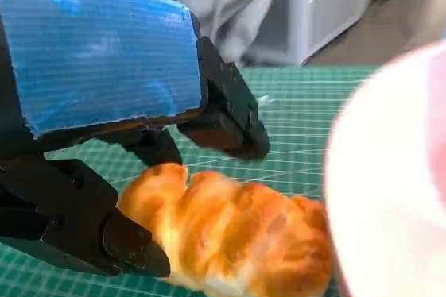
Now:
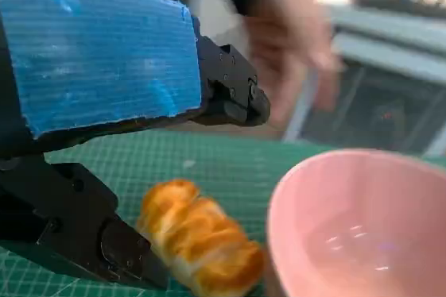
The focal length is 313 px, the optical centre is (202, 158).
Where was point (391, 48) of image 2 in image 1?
out of view
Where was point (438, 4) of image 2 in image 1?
out of view
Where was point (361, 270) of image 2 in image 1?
out of view
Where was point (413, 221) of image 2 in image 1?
out of view
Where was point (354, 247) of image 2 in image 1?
out of view
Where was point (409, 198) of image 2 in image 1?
out of view
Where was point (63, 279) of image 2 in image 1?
hidden
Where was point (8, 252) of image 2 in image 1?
hidden
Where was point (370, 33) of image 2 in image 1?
out of view
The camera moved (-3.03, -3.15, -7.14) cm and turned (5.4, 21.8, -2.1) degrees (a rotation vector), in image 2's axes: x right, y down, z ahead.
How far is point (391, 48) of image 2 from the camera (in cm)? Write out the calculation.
In image 1: out of view, so can't triangulate
Depth: about 87.2 cm
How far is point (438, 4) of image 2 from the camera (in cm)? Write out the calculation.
In image 1: out of view, so can't triangulate
Depth: about 91.2 cm
